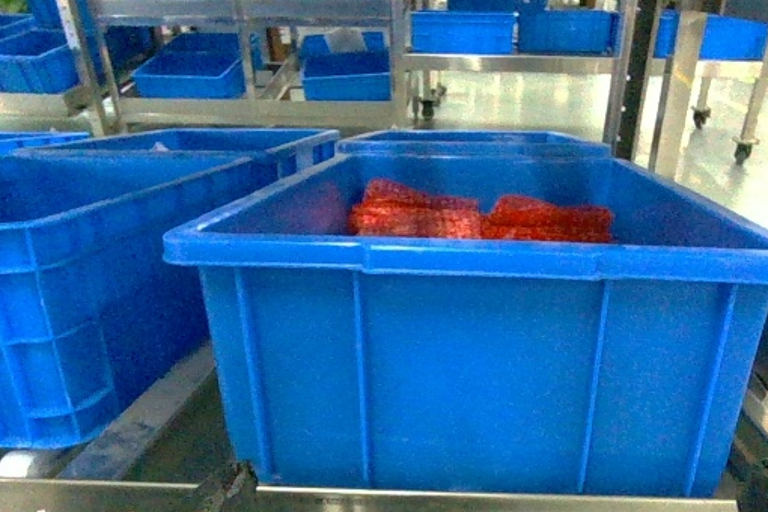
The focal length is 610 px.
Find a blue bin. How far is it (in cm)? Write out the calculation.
Position in the image: (387, 363)
Endpoints: (209, 316), (760, 330)
Size in pixels = √((760 − 209)² + (330 − 316)²) = 551 px
True size ≈ 30.9 cm
Distance from the camera = focal length × true size / size in pixels = 610 × 30.9 / 551 = 34.2 cm
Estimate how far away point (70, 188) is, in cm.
79.2
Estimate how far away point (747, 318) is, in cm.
32.8
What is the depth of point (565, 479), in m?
0.38
